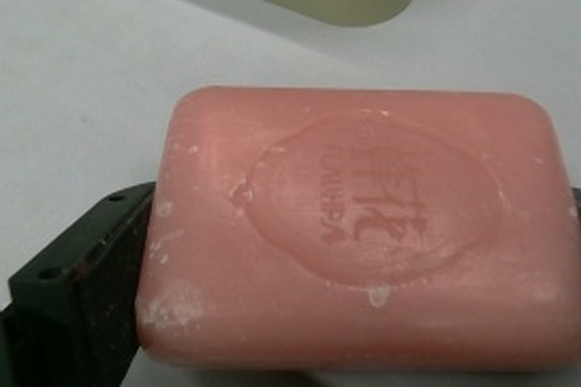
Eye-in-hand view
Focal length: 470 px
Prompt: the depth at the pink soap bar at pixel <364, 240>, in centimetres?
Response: The pink soap bar at pixel <364, 240> sits about 7 cm away.

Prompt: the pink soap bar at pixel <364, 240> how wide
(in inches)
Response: Around 2 in, I'd say.

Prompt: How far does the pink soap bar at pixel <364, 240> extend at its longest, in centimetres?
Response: It measures roughly 7 cm.

